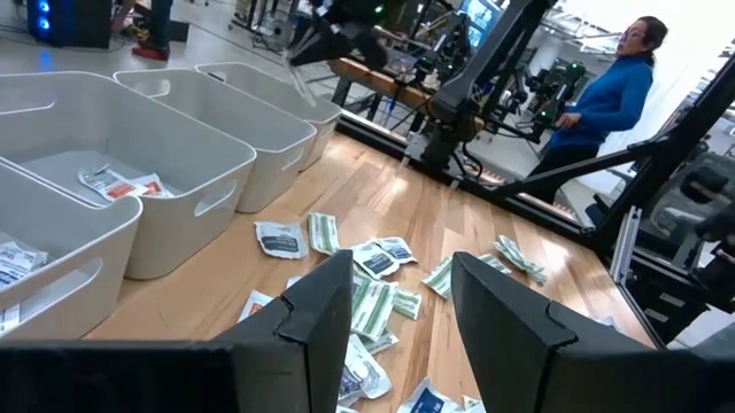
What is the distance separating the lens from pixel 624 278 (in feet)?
2.099

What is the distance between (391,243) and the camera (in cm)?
45.9

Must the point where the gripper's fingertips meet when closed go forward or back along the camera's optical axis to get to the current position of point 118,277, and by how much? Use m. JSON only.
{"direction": "forward", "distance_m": 0.114}

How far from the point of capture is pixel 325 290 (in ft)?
0.259

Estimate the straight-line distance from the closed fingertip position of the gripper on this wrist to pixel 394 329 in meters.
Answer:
0.241

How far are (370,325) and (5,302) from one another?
0.758 ft

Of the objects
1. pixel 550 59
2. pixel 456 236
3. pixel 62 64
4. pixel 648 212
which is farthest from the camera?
pixel 550 59

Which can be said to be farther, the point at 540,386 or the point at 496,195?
the point at 496,195

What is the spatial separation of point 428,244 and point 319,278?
1.387 ft

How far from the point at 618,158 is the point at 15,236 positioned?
83.3cm

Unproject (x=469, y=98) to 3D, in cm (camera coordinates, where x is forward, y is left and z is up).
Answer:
(67.3, -17.9, 20.3)

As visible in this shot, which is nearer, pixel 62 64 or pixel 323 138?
pixel 323 138

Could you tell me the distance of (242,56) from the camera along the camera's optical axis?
3.629 m

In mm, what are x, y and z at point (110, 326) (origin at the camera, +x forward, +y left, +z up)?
(234, 166, -74)

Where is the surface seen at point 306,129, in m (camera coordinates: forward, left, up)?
(0.470, 0.082, 0.102)

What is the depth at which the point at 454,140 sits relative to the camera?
72.2 cm

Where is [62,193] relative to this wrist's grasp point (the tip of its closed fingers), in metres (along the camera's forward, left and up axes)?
(0.123, 0.205, 0.029)

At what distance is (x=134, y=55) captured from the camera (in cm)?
290.0

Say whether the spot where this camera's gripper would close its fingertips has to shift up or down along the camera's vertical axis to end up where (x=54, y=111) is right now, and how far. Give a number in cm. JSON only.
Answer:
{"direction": "up", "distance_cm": 10.7}

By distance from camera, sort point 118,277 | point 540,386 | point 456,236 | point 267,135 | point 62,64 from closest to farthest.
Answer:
point 540,386, point 118,277, point 267,135, point 456,236, point 62,64

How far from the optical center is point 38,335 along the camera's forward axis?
184 mm

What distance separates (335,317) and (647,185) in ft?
2.629

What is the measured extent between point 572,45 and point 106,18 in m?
3.458

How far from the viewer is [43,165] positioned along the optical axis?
0.331m

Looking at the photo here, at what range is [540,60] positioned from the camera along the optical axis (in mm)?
2916

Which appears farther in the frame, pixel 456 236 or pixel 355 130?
pixel 355 130

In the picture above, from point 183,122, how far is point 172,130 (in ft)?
0.050
